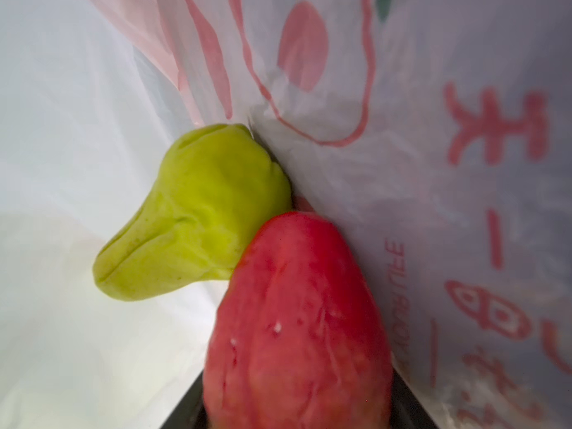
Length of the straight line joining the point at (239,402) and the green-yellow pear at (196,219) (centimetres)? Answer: I'd say 6 centimetres.
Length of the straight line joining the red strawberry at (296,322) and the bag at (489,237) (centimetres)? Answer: I'd say 4 centimetres.
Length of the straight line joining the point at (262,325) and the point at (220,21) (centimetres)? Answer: I'd say 10 centimetres.
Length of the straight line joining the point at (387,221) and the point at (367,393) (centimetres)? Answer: I'd say 4 centimetres.
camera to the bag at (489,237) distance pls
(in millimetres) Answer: It's roughly 48 millimetres from the lens.
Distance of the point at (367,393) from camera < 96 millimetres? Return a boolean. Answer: True
